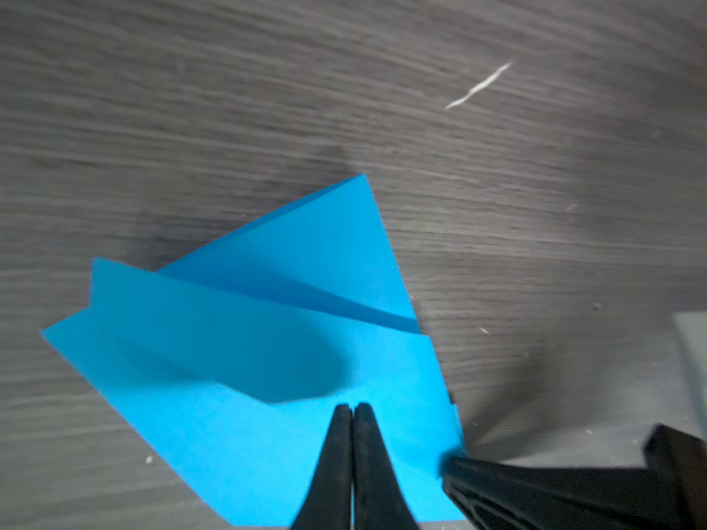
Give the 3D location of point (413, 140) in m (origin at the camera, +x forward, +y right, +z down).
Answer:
(0.090, 0.018, -0.036)

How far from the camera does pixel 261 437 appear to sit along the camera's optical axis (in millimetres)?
108

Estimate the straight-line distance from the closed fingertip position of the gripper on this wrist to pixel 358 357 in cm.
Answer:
2.0

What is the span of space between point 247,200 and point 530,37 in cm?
9.8

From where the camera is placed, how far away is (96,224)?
76 millimetres

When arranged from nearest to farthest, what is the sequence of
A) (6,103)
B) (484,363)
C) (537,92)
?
1. (6,103)
2. (537,92)
3. (484,363)

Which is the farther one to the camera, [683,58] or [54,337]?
[683,58]

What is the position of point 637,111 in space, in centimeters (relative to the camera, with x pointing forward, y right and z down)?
(11.0, 10.6, -5.4)

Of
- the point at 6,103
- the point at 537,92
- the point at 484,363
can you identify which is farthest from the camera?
the point at 484,363

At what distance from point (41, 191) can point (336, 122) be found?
0.075m

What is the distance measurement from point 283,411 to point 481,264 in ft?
0.290

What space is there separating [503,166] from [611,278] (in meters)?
0.083

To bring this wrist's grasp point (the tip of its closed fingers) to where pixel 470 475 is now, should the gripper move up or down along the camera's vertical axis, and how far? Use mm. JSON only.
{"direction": "down", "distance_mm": 39}

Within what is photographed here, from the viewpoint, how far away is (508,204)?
108mm

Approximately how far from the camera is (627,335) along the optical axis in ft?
0.506

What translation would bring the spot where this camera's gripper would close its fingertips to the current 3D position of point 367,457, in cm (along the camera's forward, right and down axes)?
(-2.4, 0.5, -0.5)

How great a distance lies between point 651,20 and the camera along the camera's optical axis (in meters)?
0.099

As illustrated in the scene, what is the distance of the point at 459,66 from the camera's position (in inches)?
3.42

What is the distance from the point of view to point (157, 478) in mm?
107

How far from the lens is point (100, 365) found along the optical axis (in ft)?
0.282

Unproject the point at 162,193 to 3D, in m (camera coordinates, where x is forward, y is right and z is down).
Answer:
(0.077, -0.051, -0.018)

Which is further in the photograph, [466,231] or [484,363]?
[484,363]

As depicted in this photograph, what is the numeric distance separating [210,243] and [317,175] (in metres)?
0.035

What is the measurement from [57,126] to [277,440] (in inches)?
4.25

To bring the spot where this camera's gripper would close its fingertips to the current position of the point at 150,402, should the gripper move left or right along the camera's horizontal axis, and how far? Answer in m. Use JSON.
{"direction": "left", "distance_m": 0.061}

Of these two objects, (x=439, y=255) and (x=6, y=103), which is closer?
(x=6, y=103)

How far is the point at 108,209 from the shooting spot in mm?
75
